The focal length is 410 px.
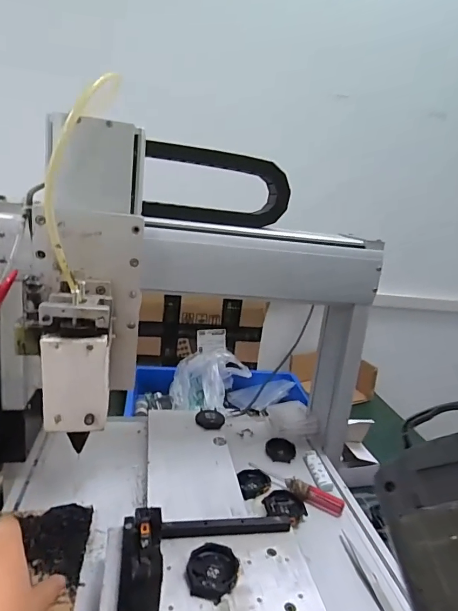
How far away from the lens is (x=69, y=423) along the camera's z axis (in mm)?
380

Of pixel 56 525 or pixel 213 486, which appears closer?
pixel 56 525

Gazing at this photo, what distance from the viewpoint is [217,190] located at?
0.811 meters

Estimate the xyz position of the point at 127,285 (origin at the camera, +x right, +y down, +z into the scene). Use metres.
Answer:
(-0.110, -0.021, 0.444)

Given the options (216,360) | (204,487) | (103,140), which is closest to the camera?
(103,140)

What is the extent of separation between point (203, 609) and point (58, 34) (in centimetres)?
168.7

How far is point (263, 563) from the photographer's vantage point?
0.410 m

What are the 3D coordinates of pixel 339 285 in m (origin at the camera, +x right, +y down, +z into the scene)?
(0.172, -0.031, 0.637)

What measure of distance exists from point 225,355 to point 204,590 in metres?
0.675

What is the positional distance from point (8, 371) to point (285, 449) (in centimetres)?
42.1

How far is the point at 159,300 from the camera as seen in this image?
38.59 inches

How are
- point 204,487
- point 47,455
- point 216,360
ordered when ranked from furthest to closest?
point 216,360 → point 47,455 → point 204,487

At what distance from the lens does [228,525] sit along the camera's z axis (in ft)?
1.447

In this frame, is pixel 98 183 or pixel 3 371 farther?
pixel 3 371

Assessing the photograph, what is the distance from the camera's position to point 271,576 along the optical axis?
0.398 m

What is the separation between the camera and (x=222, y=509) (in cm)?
49.2

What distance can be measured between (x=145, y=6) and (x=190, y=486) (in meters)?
1.505

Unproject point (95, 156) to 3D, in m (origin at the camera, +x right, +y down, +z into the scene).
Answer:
(-0.133, -0.149, 0.410)

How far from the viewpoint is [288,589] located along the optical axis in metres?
0.386

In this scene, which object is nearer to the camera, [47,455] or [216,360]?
[47,455]

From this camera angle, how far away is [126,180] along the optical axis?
0.433 meters

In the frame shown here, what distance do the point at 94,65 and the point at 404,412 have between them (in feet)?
6.749

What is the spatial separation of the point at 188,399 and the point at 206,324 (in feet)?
0.651
